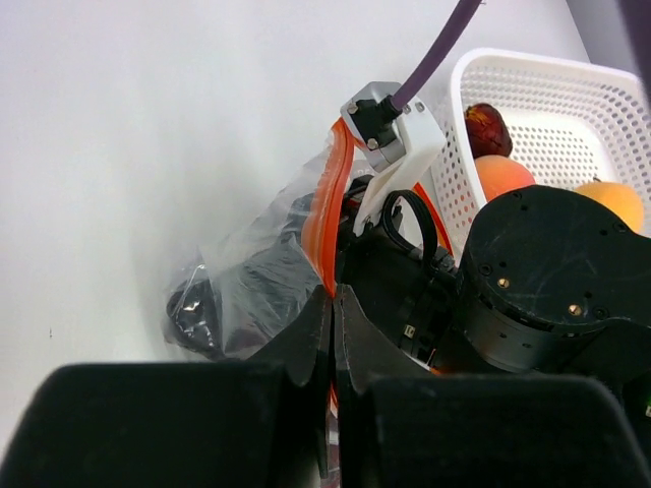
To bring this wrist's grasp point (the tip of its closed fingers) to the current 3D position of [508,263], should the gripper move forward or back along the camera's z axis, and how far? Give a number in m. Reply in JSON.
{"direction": "back", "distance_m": 0.019}

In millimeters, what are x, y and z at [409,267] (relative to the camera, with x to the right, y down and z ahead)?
(42, 12, 210)

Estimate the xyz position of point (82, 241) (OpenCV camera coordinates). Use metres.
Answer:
(-0.194, -0.003, 0.308)

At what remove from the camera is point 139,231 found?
32.4cm

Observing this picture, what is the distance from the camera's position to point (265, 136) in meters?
0.388

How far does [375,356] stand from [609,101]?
611 mm

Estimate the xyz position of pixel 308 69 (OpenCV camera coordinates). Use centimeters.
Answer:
(-2.4, -19.0, 42.9)

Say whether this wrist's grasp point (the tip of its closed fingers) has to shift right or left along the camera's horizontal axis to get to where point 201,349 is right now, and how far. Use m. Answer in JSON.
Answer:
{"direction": "left", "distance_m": 0.100}

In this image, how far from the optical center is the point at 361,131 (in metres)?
0.191

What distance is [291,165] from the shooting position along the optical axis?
1.278 ft

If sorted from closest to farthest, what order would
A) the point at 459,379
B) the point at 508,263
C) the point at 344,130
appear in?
the point at 459,379, the point at 508,263, the point at 344,130

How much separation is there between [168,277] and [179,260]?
0.016m

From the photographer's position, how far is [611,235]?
13.1 centimetres

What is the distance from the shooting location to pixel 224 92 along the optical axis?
0.386m

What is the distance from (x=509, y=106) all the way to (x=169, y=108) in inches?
15.84

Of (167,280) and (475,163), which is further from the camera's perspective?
(475,163)

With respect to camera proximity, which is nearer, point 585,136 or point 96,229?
point 96,229

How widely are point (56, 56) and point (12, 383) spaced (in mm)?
268

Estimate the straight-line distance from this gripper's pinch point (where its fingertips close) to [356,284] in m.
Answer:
0.065

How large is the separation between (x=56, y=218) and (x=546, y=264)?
33.5 cm

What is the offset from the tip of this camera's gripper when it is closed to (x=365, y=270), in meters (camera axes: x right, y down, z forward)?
(0.018, -0.005, 0.064)

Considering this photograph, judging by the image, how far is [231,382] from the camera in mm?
34

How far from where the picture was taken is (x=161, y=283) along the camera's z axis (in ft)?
1.047

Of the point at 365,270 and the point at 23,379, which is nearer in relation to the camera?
the point at 365,270

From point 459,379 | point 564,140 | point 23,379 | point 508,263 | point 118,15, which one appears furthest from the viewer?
point 564,140

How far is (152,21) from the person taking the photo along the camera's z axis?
0.380 meters

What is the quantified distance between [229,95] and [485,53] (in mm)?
264
